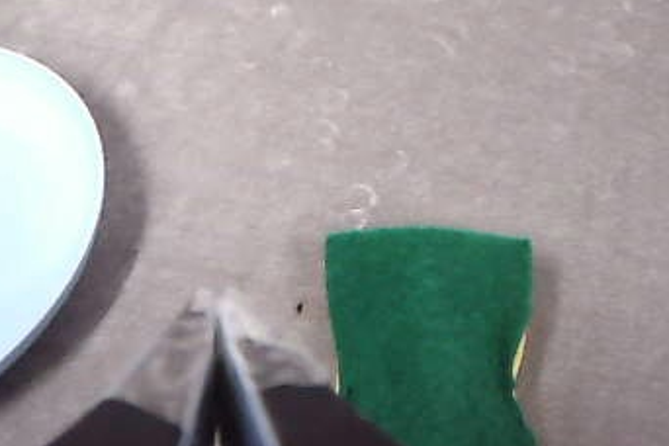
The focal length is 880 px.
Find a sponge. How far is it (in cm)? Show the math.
Position in the image: (427, 302)
Opposite edges: (339, 365), (513, 355)
Size in pixels = √((513 − 339)² + (365 − 355)²) = 174 px
Physical size ≈ 5.4 cm
Distance from the camera = focal length × physical size / size in pixels = 880 × 5.4 / 174 = 27.3 cm
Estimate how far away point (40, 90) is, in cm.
37.8
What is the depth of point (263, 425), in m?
0.092
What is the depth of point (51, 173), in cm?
36.3
